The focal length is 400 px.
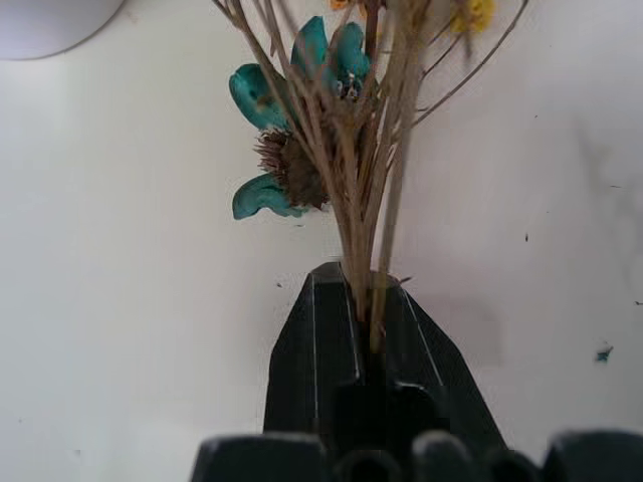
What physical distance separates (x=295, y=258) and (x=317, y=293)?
4.2cm

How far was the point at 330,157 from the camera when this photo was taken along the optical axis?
0.086 meters

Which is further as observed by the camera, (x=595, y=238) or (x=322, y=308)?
(x=595, y=238)

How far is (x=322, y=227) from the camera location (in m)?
0.119

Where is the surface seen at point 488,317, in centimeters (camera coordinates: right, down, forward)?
(5.0, 2.3, 11.5)

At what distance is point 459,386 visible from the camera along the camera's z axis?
65mm

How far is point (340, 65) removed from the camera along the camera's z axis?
0.089 metres

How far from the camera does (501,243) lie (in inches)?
4.69

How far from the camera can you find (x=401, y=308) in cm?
7.3

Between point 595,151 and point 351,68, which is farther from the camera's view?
point 595,151

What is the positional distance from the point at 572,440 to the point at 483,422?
0.65 inches

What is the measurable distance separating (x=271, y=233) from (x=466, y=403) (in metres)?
0.075

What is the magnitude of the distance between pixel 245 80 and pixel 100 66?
87 millimetres

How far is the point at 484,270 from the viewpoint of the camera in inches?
4.62

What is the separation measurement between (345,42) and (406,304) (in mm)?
62

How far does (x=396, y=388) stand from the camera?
6.3cm

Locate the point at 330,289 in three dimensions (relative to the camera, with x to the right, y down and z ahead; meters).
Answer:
(0.003, 0.010, 0.079)

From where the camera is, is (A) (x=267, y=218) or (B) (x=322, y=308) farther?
(A) (x=267, y=218)

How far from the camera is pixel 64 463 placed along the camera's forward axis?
0.116 meters

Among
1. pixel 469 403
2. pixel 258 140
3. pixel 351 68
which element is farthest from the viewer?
pixel 258 140

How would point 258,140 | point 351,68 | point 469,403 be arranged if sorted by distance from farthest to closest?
point 258,140, point 351,68, point 469,403

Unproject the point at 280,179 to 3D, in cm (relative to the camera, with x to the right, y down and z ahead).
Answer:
(-0.9, -1.5, 9.9)
